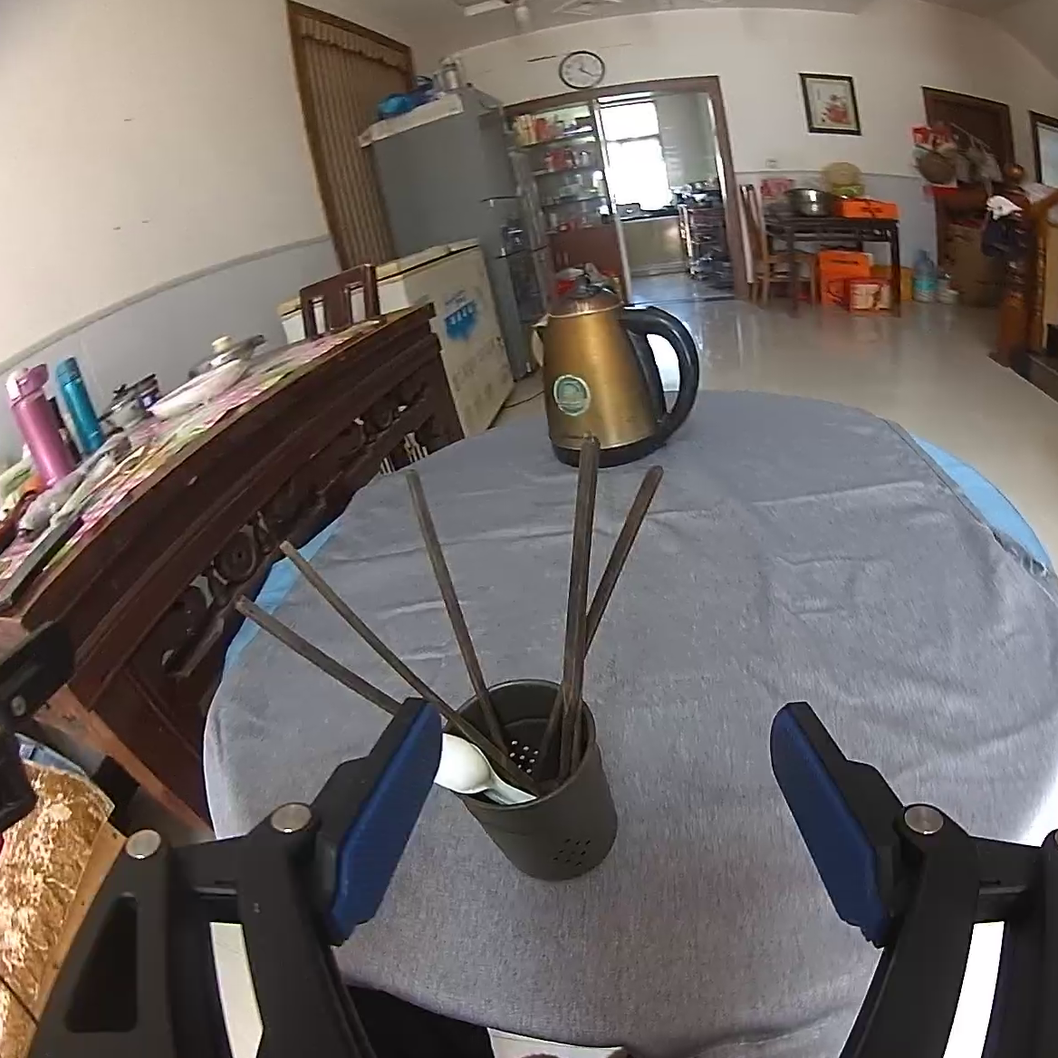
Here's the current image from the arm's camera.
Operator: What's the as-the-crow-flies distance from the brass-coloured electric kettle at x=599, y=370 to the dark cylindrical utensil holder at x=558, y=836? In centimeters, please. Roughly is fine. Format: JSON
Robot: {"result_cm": 53}
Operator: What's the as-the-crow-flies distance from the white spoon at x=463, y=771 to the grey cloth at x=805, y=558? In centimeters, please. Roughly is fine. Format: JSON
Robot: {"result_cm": 37}
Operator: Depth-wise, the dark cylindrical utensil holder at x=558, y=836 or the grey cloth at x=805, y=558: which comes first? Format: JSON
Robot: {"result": "dark cylindrical utensil holder"}
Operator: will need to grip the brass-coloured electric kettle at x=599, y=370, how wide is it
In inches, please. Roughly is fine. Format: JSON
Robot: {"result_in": 8}
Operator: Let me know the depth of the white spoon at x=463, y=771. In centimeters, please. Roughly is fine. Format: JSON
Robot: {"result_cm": 24}
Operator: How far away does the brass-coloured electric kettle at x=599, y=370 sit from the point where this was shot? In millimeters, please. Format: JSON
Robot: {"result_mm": 641}
